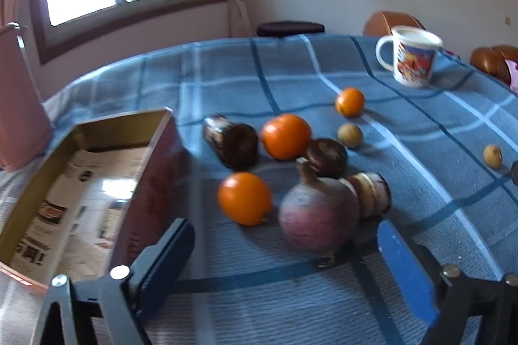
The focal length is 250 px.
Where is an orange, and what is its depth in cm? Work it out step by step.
Pixel: (245, 197)
Opposite edges: (222, 182), (267, 214)
Span in pixels = sqrt((267 - 222)^2 + (214 - 182)^2) = 55 px
Real span ≈ 3.9 cm
Depth = focal length * real span / span in pixels = 250 * 3.9 / 55 = 17.7 cm
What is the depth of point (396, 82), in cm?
41.7
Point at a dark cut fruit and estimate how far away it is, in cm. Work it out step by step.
Pixel: (234, 141)
Opposite edges: (230, 120), (230, 169)
Span in pixels = 169 - 120 = 49 px
Real span ≈ 4.5 cm
Depth = focal length * real span / span in pixels = 250 * 4.5 / 49 = 23.0 cm
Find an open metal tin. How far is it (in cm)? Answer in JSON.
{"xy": [88, 183], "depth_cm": 19.9}
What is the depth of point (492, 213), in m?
0.17
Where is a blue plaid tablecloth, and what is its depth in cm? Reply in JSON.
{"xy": [293, 318], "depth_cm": 11.8}
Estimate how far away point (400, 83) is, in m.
0.42
